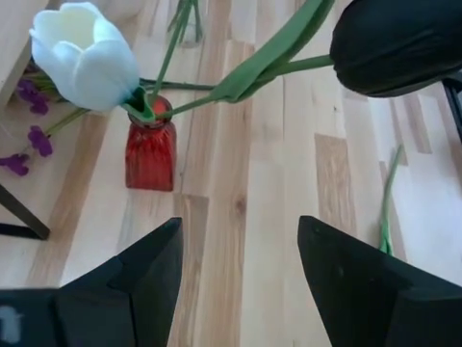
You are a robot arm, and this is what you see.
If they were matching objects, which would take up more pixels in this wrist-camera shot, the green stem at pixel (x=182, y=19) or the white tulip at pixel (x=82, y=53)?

the white tulip

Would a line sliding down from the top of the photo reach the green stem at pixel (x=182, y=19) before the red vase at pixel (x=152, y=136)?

yes

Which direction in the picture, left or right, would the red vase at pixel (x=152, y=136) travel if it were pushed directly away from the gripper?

left

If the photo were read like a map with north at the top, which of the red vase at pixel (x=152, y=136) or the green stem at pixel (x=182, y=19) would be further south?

the red vase

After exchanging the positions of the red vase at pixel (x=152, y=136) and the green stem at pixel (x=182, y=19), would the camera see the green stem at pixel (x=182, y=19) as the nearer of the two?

yes

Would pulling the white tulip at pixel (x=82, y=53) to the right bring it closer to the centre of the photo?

yes

